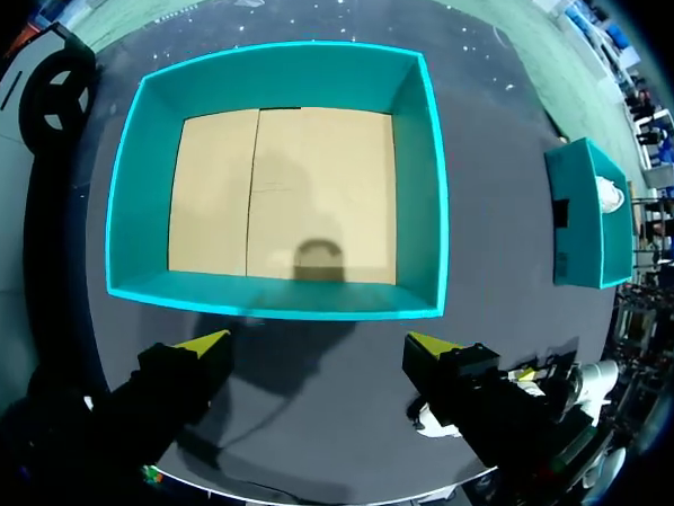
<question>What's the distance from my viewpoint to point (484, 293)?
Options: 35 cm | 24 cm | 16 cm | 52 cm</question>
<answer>35 cm</answer>
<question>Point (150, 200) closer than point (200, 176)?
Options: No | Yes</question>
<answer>Yes</answer>
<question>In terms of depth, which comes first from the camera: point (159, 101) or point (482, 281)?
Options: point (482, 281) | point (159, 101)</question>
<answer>point (159, 101)</answer>
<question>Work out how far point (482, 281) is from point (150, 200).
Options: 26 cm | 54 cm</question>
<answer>54 cm</answer>
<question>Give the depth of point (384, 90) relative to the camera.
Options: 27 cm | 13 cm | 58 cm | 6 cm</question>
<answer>27 cm</answer>
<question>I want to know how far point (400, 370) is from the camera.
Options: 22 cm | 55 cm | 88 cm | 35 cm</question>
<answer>35 cm</answer>
